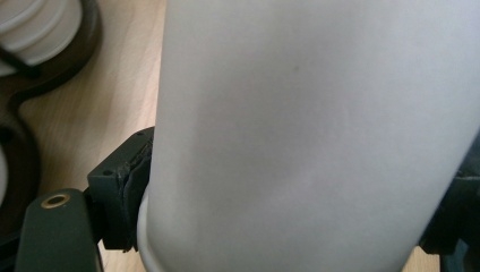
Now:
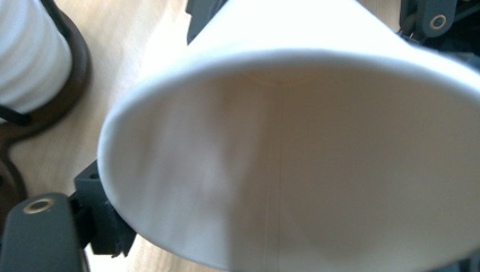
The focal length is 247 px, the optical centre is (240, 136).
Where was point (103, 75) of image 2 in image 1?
[115, 32]
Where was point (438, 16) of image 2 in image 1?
moved
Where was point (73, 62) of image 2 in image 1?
[83, 15]
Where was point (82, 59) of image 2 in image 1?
[93, 12]
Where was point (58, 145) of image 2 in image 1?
[69, 103]
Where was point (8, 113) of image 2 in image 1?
[16, 62]
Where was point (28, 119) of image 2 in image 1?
[37, 72]
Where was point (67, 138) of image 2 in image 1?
[78, 96]
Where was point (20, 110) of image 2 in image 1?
[28, 61]
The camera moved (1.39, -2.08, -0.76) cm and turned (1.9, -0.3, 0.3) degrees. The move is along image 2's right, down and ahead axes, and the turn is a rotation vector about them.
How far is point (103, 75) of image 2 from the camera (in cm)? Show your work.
Match in image 1: (115, 32)
Lens distortion: small
Without the rotation = (115, 32) rotated by (-1.9, 0.3, -0.3) degrees = (118, 42)
Shift in y = 42 - 75 = -33 px
Pixels from centre = 42 - 136 = -94 px
Depth = (focal length * move down - pixels from centre * move ahead) / shift = (247 * (-2.08) - (-94) * (-0.76)) / (-33) = (-513.76 - 71.44) / (-33) = -585.2 / (-33) = 17.7 cm
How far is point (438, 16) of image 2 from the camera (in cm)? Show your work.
Match in image 1: it moved, so can't triangulate
Depth: about 9.6 cm
